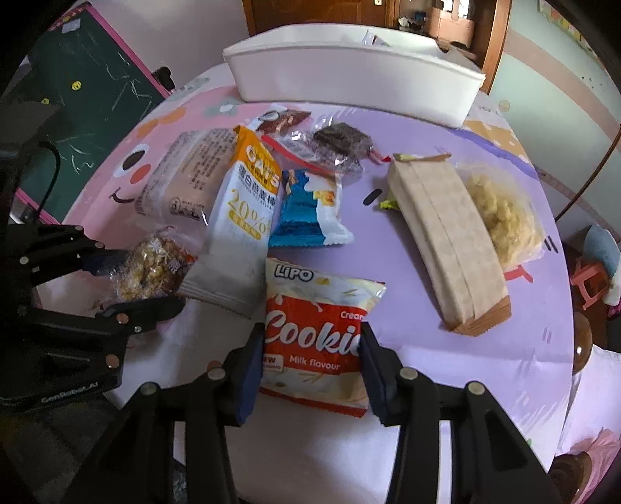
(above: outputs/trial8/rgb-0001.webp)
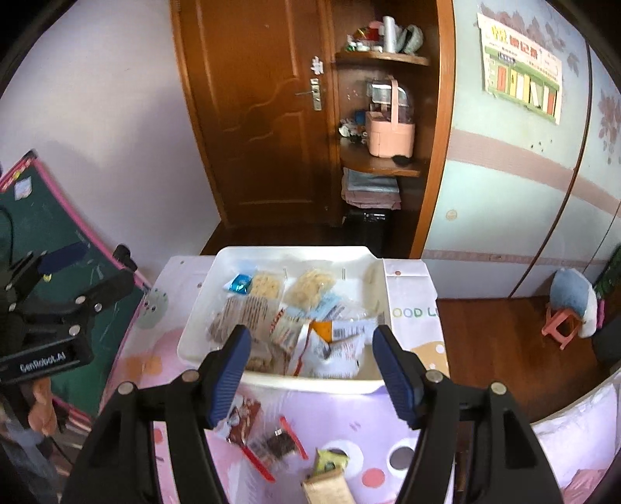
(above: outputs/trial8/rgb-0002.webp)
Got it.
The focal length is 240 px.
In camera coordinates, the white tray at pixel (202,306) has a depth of 37.5 centimeters.
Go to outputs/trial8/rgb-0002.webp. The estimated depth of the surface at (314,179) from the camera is 142.1 centimeters.
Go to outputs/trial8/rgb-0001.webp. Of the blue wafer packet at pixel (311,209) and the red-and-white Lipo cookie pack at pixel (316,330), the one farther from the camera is the blue wafer packet.
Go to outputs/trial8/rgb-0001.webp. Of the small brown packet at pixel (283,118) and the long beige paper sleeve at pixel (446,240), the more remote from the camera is the small brown packet.
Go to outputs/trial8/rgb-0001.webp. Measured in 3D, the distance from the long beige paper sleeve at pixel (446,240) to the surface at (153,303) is 17.5 centimeters.
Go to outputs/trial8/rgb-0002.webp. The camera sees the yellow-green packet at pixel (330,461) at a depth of 24.0 centimeters.
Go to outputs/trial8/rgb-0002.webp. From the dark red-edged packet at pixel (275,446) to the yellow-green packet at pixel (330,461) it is 7.9 centimeters.
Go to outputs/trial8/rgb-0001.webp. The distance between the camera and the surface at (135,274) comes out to 11.7 centimeters.
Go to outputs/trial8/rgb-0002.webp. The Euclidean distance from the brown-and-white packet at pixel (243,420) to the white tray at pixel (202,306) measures 20.3 centimeters.
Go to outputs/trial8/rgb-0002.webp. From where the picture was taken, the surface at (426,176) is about 68.9 centimeters away.
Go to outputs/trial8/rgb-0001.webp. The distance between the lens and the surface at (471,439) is 4.3 centimeters.
